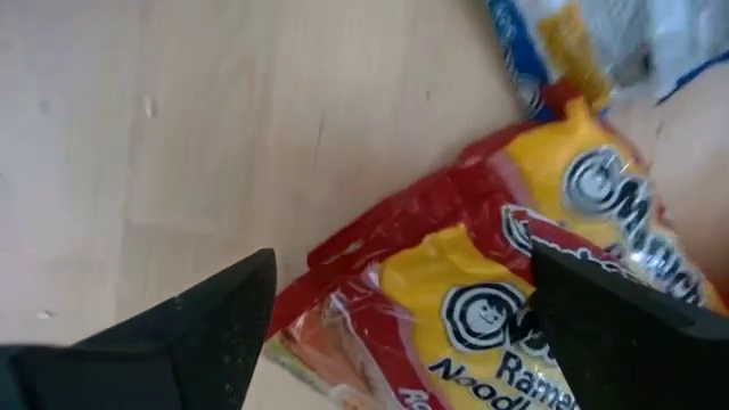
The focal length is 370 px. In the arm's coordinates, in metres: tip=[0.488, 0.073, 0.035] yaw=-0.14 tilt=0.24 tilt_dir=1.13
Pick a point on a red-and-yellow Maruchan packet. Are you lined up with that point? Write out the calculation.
Red-and-yellow Maruchan packet: pixel (478, 296)
Where the gripper would land: (398, 269)
Error right in the image ~ 0.021 m
Error up in the image ~ -0.006 m
Image right, in the arm's axes = (cos(yaw), sin(yaw)) = (cos(-0.14), sin(-0.14)) = (0.990, -0.140)
Image up, in the arm's axes = (-sin(yaw), cos(yaw)) = (0.140, 0.990)
Move = error right * image right + error up * image up = 0.021 * (0.990, -0.140) + (-0.006) * (0.140, 0.990) = (0.020, -0.009) m
Target = tip + move = (0.488, 0.073) + (0.020, -0.009) = (0.508, 0.064) m
Length of the move = sqrt(0.020**2 + (-0.009)**2) = 0.022 m
Lined up (within 0.02 m)? 0.022 >= 0.02, so no
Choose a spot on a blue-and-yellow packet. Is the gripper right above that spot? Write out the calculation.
Blue-and-yellow packet: pixel (581, 46)
Where the gripper would land: (398, 269)
Error right in the image ~ 0.062 m
Error up in the image ~ 0.069 m
Image right, in the arm's axes = (cos(yaw), sin(yaw)) = (cos(-0.14), sin(-0.14)) = (0.990, -0.140)
Image up, in the arm's axes = (-sin(yaw), cos(yaw)) = (0.140, 0.990)
Move = error right * image right + error up * image up = 0.062 * (0.990, -0.140) + 0.069 * (0.140, 0.990) = (0.071, 0.060) m
Target = tip + move = (0.488, 0.073) + (0.071, 0.060) = (0.559, 0.133) m
Length of the move = sqrt(0.071**2 + 0.060**2) = 0.093 m
Lined up (within 0.02 m)? 0.093 >= 0.02, so no
